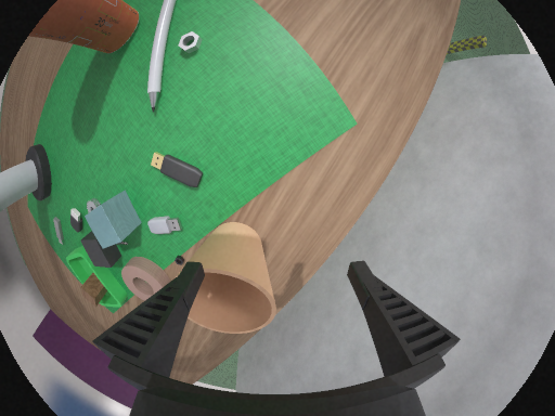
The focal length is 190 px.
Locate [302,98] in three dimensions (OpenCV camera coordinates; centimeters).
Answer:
(2.0, -8.5, 12.8)

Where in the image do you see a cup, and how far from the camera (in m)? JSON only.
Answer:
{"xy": [230, 294], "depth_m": 0.154}

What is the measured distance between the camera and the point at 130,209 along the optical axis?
0.496 feet

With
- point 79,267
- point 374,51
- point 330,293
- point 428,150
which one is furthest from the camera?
point 330,293

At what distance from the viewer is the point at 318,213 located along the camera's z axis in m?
0.17

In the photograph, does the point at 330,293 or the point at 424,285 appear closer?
the point at 424,285

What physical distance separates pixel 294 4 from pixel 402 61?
111 mm

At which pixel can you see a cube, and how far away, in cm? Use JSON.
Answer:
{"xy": [113, 220], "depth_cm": 12.5}

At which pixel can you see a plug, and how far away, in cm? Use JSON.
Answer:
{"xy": [177, 169], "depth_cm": 13.7}

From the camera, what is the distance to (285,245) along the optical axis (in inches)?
7.22

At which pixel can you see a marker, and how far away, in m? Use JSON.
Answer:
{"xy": [159, 52], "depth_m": 0.094}

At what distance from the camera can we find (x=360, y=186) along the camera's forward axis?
16.2 cm

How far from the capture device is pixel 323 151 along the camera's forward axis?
0.15m

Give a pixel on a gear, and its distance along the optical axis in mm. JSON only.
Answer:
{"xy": [92, 204], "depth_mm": 143}

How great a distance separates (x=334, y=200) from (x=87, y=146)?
0.27 m

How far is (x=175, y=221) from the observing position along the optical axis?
0.517 feet

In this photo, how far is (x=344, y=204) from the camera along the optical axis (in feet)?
0.55

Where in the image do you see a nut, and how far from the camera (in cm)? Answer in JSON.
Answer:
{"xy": [188, 39], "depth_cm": 9.7}

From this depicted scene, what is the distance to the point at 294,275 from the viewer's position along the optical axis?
0.20m

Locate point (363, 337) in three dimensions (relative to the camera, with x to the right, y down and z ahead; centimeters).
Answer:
(21.1, 31.6, 35.1)

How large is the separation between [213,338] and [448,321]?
1.401 feet

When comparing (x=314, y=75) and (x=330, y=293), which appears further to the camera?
(x=330, y=293)

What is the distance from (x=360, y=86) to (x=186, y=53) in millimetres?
147
